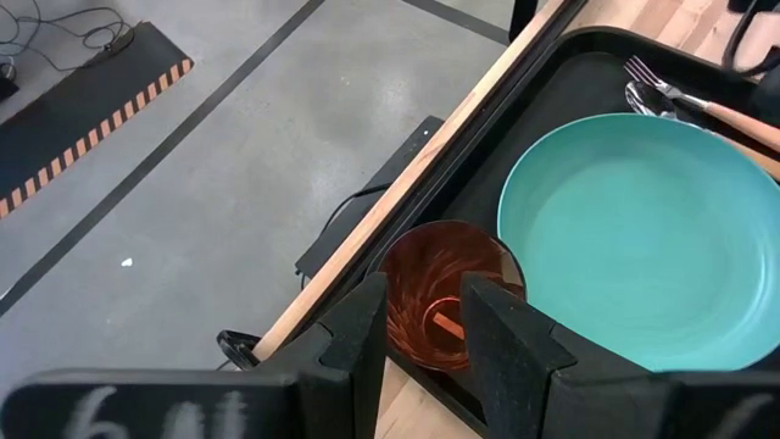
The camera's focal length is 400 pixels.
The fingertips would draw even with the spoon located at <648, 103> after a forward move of 34.7 cm.
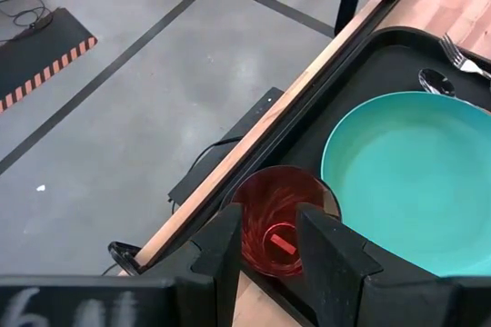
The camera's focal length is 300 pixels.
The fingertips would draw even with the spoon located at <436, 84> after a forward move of 34.3 cm.
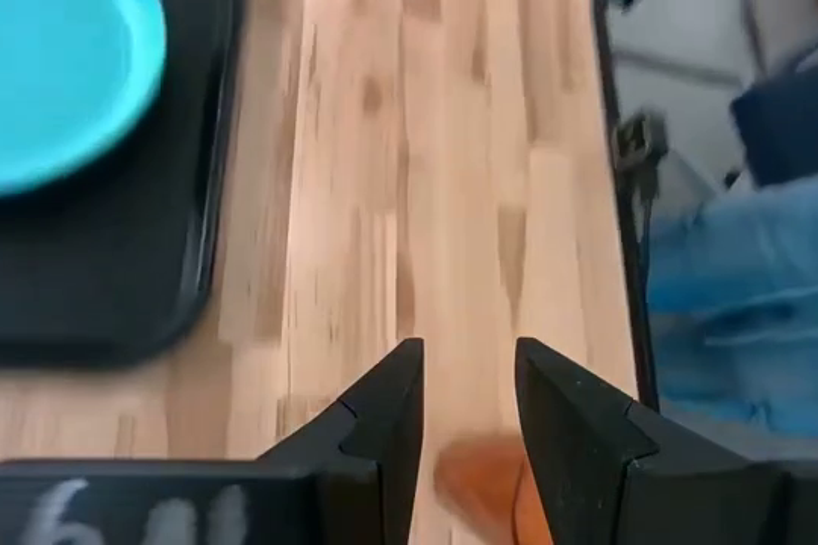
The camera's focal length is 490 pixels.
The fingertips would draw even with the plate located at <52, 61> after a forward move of 29.8 cm.
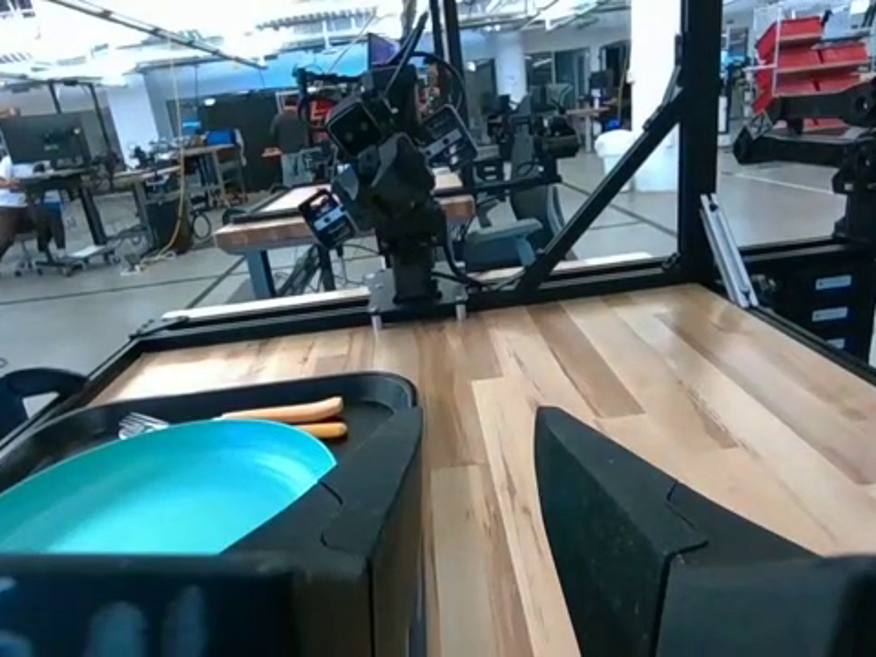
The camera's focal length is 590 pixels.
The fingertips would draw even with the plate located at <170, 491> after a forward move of 27.4 cm.
